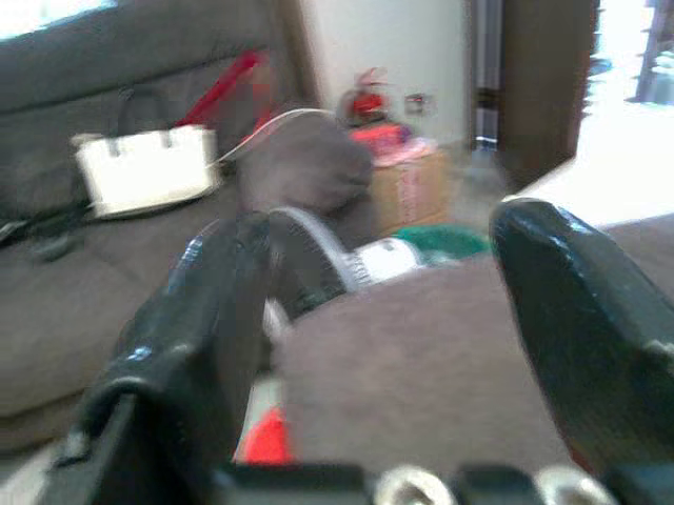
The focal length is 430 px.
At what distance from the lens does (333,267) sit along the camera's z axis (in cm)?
60.5

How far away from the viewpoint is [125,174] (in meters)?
1.056

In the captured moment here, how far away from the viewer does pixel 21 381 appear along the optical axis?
0.850 metres

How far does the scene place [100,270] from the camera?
88.0 cm

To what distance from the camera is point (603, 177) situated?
101.1 centimetres

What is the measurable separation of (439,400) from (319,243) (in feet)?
1.033

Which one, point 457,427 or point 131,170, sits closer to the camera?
point 457,427

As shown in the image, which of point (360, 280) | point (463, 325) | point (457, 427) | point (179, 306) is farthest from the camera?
point (360, 280)

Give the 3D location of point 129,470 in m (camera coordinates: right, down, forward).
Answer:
(-0.025, 0.028, 0.052)

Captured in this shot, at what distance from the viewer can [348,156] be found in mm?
861

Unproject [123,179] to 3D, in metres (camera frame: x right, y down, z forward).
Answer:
(-0.520, -0.168, 1.055)

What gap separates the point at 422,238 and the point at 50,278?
0.849 metres

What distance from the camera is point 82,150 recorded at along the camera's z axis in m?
1.039

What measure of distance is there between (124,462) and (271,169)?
2.876 ft

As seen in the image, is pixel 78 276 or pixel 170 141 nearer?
pixel 78 276

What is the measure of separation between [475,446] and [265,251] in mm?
326

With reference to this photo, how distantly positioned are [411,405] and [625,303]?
1.065 ft

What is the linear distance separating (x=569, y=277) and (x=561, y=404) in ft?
0.079

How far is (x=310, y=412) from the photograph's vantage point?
1.247 ft

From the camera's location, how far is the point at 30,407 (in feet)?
2.955

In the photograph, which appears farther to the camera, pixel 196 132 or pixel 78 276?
pixel 196 132

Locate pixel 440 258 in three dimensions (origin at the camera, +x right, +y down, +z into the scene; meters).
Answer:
(0.276, 0.029, 1.080)

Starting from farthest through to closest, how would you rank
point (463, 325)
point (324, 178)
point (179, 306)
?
point (324, 178) → point (463, 325) → point (179, 306)
